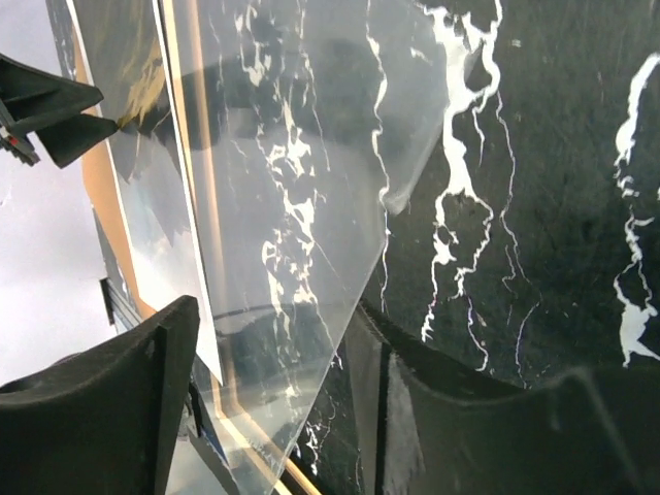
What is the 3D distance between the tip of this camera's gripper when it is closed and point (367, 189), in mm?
78

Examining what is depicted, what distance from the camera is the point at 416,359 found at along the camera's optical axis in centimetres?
9.0

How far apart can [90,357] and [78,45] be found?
0.569 m

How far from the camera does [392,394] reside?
8.5 cm

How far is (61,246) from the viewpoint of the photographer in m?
0.733

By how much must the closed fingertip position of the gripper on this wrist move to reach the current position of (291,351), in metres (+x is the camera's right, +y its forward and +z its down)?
(-0.005, 0.145, 0.049)

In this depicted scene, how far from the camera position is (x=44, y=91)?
37.3 cm

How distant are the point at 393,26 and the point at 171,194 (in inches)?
11.07

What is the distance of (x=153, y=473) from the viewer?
97 mm

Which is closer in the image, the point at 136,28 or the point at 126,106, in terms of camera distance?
the point at 136,28

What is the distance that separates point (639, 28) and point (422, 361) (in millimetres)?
97

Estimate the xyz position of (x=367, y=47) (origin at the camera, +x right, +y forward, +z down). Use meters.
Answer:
(0.015, 0.180, -0.080)

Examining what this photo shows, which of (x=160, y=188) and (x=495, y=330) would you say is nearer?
(x=495, y=330)

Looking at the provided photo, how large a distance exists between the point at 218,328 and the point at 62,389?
0.333 m

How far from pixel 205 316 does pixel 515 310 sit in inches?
12.02

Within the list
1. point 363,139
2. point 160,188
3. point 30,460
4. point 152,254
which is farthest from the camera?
point 152,254

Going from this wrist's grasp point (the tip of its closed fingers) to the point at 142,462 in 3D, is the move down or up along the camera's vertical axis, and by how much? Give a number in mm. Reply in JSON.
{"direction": "down", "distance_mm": 26}

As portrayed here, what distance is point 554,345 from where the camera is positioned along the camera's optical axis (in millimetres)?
151

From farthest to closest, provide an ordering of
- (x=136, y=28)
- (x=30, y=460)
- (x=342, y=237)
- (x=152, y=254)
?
(x=152, y=254) > (x=136, y=28) > (x=342, y=237) > (x=30, y=460)

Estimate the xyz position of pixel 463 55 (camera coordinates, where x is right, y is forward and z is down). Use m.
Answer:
(0.043, 0.150, -0.063)

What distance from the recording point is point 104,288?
31.51 inches

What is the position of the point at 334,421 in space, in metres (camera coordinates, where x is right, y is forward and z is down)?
(0.002, 0.273, 0.106)

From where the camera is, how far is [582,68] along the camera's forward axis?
0.412 feet

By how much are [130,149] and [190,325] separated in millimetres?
379

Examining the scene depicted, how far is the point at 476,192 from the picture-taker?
159 mm

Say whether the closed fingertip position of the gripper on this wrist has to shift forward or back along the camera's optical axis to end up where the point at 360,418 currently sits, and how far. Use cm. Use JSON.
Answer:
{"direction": "back", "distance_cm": 2.6}
